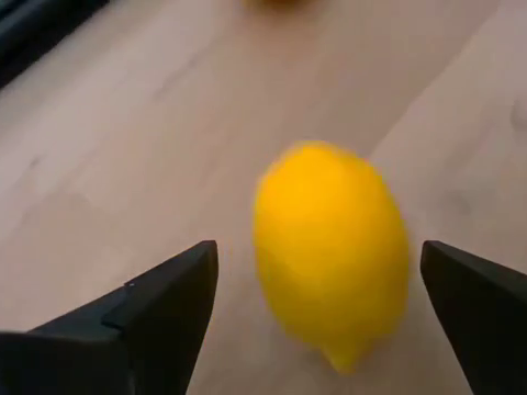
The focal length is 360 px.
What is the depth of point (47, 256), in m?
0.140
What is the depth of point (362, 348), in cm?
10.4
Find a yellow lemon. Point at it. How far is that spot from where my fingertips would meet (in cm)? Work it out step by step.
Where the fingertips would meet: at (321, 263), depth ≈ 11.0 cm
Yellow lemon: at (331, 237), depth ≈ 9.3 cm
Ahead = object depth - fingertip depth = 9.3 - 11.0 = -1.7 cm
Right of the fingertips ≈ 0.1 cm
Down from the fingertips ≈ -1.0 cm
Straight-line distance = √(ahead² + right² + down²) = √((-1.7)² + 0.1² + (-1.0)²) = 2.0 cm
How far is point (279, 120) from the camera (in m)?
0.155
